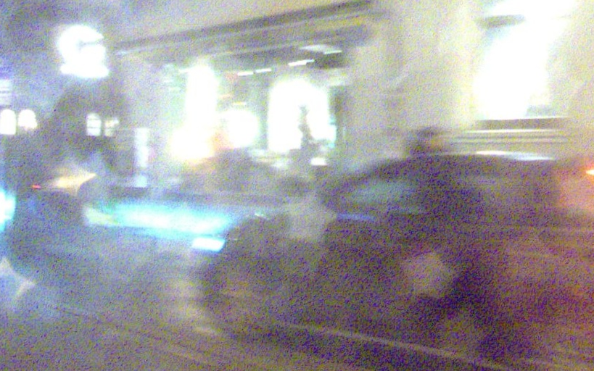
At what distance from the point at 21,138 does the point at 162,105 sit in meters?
33.0

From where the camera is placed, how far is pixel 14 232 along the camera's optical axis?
13423 millimetres

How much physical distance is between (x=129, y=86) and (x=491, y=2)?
24.1 ft

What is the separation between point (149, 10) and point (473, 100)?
6.58 m

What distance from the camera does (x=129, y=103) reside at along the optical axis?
13.5 meters

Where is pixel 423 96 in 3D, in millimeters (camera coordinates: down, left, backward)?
(-1086, -1605, -8993)

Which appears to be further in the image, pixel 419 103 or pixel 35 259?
pixel 35 259

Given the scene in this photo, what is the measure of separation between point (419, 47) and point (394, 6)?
0.63 m

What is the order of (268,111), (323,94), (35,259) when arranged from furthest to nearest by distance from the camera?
(323,94) > (268,111) > (35,259)

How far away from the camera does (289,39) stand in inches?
420

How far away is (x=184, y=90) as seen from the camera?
13.2 m

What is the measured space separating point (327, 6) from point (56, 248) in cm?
549

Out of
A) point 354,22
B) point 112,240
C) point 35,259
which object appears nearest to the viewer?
point 354,22

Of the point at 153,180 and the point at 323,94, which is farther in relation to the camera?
the point at 323,94

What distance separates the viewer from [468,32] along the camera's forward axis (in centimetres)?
862

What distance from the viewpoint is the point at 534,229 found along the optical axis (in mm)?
3965

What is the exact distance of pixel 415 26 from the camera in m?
9.04

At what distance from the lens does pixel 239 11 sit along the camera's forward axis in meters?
11.4

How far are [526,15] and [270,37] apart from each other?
151 inches

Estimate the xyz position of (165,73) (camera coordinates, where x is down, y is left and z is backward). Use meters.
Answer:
(-1.95, 2.32, -12.94)

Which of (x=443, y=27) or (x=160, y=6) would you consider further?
(x=160, y=6)

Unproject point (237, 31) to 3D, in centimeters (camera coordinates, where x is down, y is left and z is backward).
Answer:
(-231, 91, -1113)

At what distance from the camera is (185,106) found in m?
13.3
